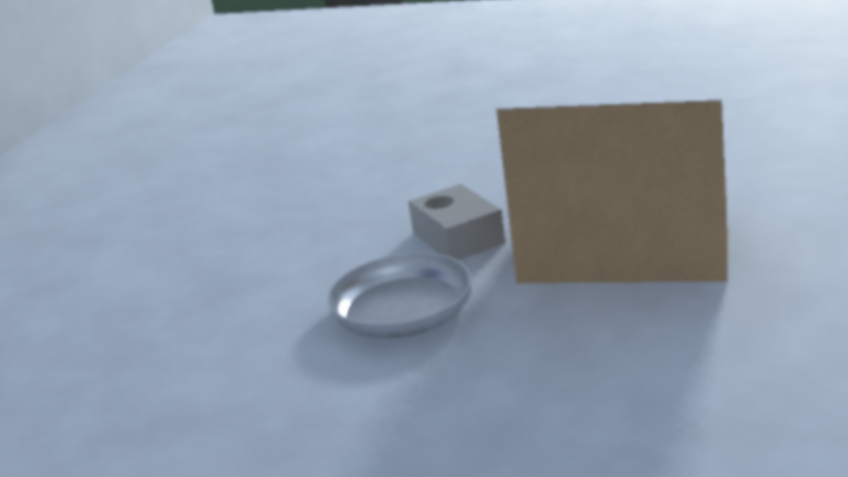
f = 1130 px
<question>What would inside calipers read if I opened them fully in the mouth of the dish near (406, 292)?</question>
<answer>9.4cm.</answer>
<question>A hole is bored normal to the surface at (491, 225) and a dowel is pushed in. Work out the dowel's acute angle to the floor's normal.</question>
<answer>90°.</answer>
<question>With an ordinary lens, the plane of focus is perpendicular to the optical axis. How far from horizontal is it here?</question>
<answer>64°.</answer>
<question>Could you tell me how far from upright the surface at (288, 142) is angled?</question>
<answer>90°.</answer>
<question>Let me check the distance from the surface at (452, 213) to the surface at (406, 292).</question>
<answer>7.8cm.</answer>
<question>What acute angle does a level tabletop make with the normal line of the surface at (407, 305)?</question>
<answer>90°.</answer>
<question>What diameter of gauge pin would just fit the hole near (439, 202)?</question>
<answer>2.3cm.</answer>
